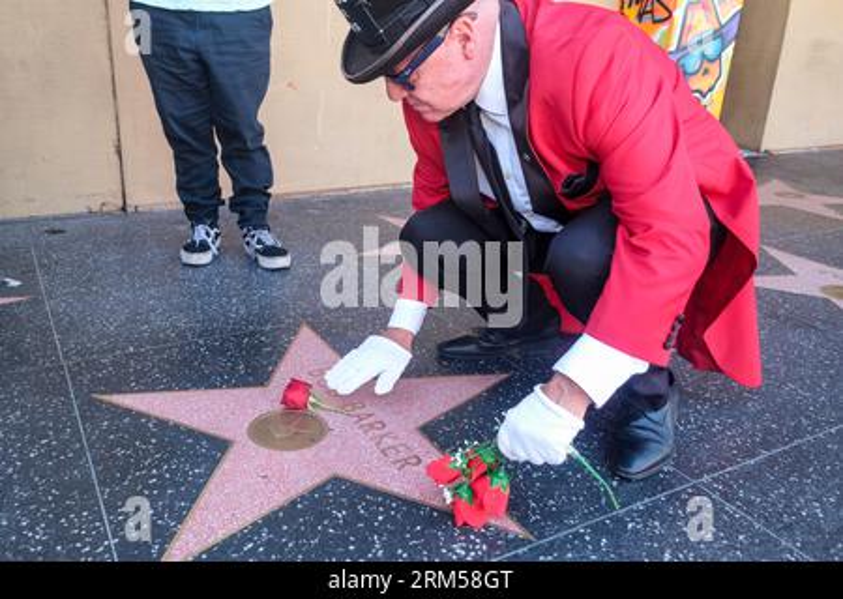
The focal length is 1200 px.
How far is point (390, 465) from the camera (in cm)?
214.6
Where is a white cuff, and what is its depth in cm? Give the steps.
Pixel: (598, 367)
Endpoints: (557, 362), (645, 371)
Apparent size = sqrt((645 - 557)^2 + (371 - 362)^2) = 88 px
Actual size: about 14.2 cm
Depth = focal length * actual size / apparent size = 1200 * 14.2 / 88 = 193.6 cm
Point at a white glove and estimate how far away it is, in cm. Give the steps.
Pixel: (369, 367)
Endpoints: (326, 382), (409, 352)
Apparent size = sqrt((409 - 326)^2 + (382 - 352)^2) = 88 px
Actual size: about 16.8 cm
Depth = focal length * actual size / apparent size = 1200 * 16.8 / 88 = 229.1 cm
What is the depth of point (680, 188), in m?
1.907
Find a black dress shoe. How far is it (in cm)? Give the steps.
Pixel: (497, 343)
Endpoints: (437, 350), (559, 334)
Apparent size = sqrt((559 - 437)^2 + (350 - 334)^2) = 123 px
Actual size: about 26.6 cm
Depth = focal length * actual size / apparent size = 1200 * 26.6 / 123 = 259.5 cm
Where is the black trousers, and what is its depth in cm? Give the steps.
Pixel: (555, 259)
Endpoints: (413, 218), (671, 375)
Apparent size = sqrt((671 - 413)^2 + (375 - 218)^2) = 302 px
Actual size: about 54.1 cm
Depth = focal length * actual size / apparent size = 1200 * 54.1 / 302 = 215.0 cm
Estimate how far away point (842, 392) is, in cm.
251.0
